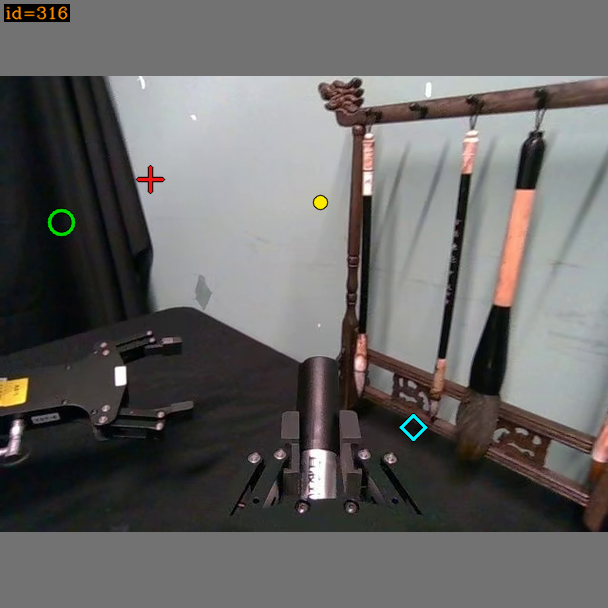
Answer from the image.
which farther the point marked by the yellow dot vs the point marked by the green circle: point marked by the green circle
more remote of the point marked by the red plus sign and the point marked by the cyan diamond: point marked by the red plus sign
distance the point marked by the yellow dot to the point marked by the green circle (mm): 660
